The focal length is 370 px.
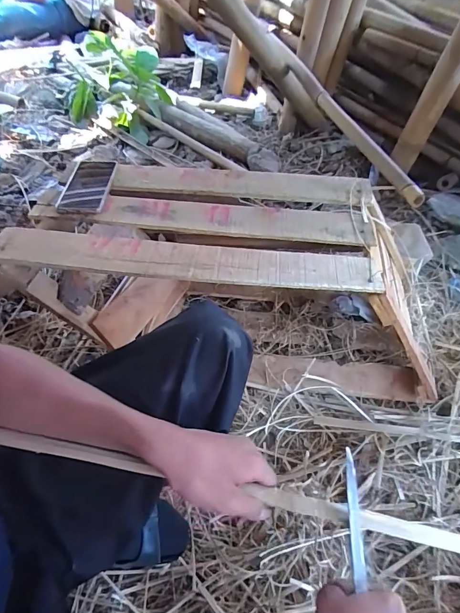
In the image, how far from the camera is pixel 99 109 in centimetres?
141.0

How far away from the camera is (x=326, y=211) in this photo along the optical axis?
0.669m

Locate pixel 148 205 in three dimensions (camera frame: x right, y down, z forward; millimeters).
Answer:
(-146, -180, 676)

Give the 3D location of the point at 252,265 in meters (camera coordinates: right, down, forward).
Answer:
(0.036, -0.063, 0.573)

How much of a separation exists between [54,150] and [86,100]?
0.284 meters

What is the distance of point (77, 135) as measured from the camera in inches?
54.94

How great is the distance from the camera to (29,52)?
5.366ft

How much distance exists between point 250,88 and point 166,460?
181.3cm

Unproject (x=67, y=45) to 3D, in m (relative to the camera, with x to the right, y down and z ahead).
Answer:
(-0.751, -1.213, 1.779)

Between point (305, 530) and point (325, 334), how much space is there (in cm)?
39.3

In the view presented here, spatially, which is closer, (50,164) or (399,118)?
(50,164)

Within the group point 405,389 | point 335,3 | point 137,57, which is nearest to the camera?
point 405,389

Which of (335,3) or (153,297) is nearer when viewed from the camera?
(153,297)

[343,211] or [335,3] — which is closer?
[343,211]

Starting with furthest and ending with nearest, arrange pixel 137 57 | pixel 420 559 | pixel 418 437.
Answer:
pixel 137 57
pixel 418 437
pixel 420 559

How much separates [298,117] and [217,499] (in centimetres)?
143.0

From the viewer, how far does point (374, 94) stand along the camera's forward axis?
1430mm

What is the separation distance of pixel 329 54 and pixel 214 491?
153.4 centimetres

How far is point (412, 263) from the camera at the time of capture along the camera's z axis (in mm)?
879

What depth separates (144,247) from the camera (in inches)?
23.39

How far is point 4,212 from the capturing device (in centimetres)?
105.5

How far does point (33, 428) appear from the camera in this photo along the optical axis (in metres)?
0.363

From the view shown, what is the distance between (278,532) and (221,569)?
10.6 cm
